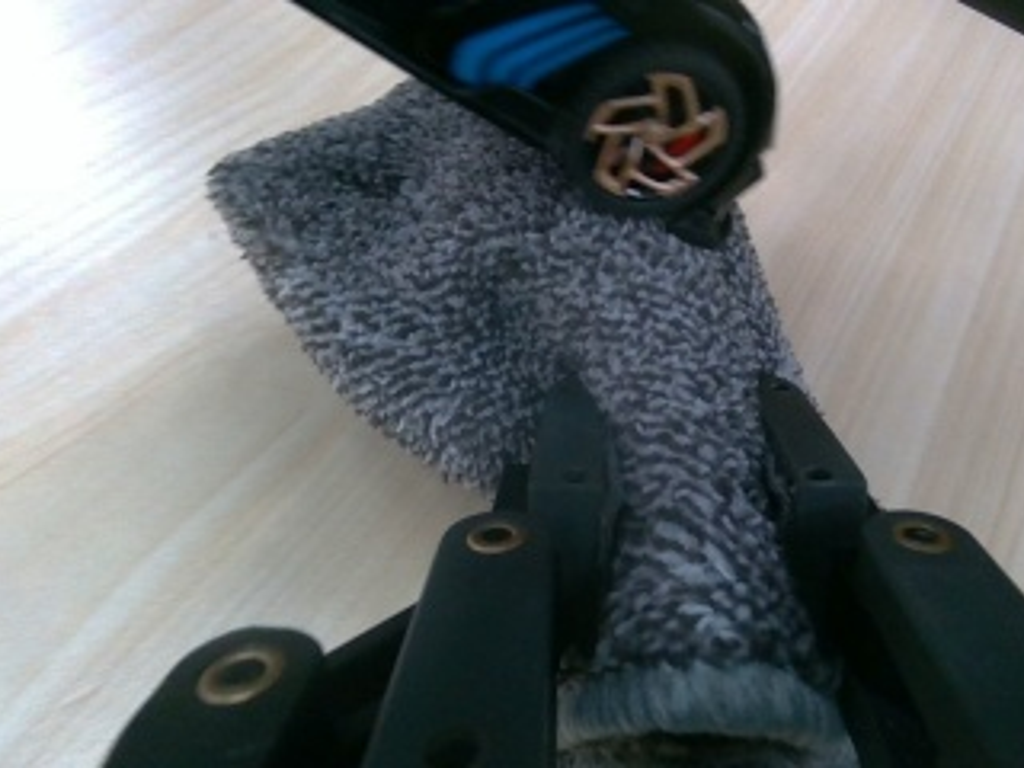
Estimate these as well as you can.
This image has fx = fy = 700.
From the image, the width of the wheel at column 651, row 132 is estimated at 2.1 cm.
